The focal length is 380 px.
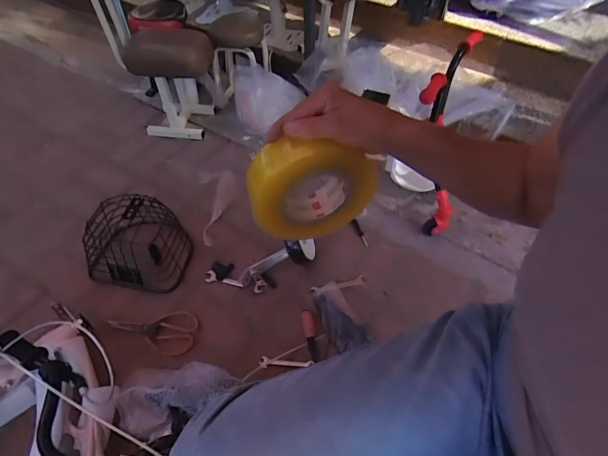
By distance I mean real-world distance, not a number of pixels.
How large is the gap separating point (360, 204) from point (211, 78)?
1064 millimetres

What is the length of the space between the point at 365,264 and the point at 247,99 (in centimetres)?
62.6

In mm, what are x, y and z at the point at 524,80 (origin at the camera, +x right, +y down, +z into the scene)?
(729, -486, 1246)

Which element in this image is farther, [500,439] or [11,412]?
[11,412]

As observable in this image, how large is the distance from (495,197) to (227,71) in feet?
3.84

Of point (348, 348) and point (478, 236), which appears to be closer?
point (348, 348)

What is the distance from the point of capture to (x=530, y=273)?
11.79 inches

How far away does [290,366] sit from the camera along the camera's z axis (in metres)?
0.82

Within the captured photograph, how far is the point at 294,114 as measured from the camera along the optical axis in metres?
0.39

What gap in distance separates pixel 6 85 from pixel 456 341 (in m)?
1.80

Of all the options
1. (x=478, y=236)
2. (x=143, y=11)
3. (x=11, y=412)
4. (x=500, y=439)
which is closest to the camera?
(x=500, y=439)

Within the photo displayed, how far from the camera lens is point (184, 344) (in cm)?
85.2

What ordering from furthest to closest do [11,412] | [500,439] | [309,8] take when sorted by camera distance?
[309,8]
[11,412]
[500,439]

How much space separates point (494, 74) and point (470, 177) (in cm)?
108.9

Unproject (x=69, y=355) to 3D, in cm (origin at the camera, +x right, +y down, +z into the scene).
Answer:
(-48.3, 26.4, 77.8)

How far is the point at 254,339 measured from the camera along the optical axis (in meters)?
0.90

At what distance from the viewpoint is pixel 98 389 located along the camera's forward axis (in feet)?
2.31

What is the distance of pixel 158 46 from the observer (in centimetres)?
104.3

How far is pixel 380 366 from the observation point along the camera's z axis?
0.39 meters

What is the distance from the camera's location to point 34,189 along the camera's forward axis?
45.07 inches

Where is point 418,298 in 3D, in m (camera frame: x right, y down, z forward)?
(0.285, 0.176, 0.939)

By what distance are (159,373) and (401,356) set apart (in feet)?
1.88

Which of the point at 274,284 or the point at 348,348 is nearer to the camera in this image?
the point at 348,348
